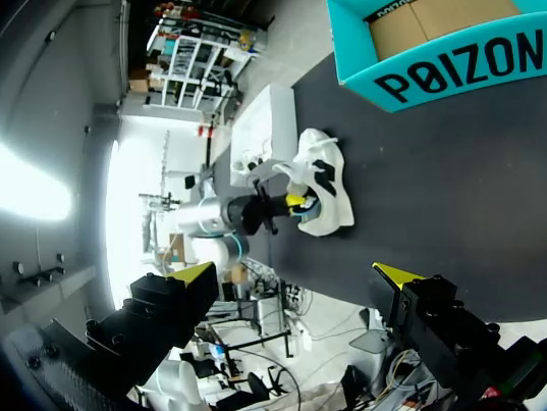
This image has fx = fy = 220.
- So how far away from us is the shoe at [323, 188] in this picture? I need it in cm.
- 46.4 cm
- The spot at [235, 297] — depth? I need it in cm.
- 245.2 cm
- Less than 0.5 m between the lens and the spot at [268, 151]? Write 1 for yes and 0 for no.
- 0
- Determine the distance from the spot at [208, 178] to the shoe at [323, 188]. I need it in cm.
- 136.9 cm
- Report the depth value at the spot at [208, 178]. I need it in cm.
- 166.7 cm
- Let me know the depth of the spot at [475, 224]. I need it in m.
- 0.233 m
